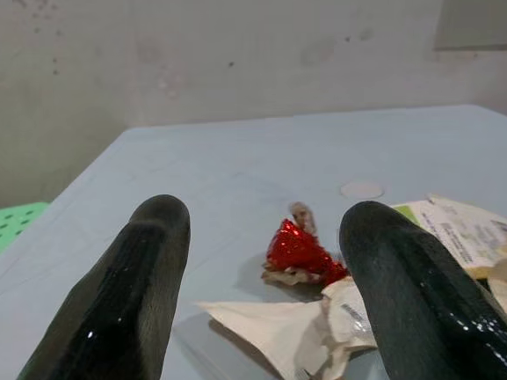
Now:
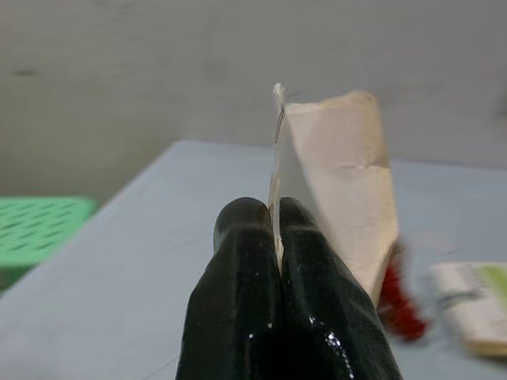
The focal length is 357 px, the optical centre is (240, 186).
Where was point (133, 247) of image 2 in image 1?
[64, 245]
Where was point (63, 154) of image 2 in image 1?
[14, 162]
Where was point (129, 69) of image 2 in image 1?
[61, 67]
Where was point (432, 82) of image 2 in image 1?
[364, 29]
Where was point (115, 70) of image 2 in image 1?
[47, 70]
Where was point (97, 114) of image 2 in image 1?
[39, 117]
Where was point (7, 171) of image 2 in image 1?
out of view
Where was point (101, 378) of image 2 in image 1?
[19, 368]
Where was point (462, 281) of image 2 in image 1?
hidden
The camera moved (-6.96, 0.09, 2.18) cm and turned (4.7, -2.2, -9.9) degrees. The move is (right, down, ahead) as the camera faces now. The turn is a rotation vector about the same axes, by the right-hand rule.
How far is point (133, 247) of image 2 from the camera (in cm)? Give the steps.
Same point in image 1: (64, 245)
Lens distortion: small
Without the rotation = (64, 245) rotated by (-4.7, 2.2, 9.9) degrees = (69, 244)
Shift in x = 69 - 133 = -64 px
Pixels from centre = 69 - 240 = -171 px
Depth = (focal length * move right - pixels from centre * move ahead) / shift = (357 * (-6.96) - (-171) * 2.18) / (-64) = (-2484.72 - (-372.78)) / (-64) = -2111.94 / (-64) = 33.0 cm
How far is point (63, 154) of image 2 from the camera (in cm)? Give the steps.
Same point in image 1: (14, 162)
Lens distortion: small
Without the rotation = (14, 162) rotated by (-4.7, 2.2, 9.9) degrees = (39, 155)
Shift in x = 39 - 63 = -24 px
Pixels from centre = 39 - 240 = -201 px
Depth = (focal length * move right - pixels from centre * move ahead) / shift = (357 * (-6.96) - (-201) * 2.18) / (-24) = (-2484.72 - (-438.18)) / (-24) = -2046.54 / (-24) = 85.3 cm
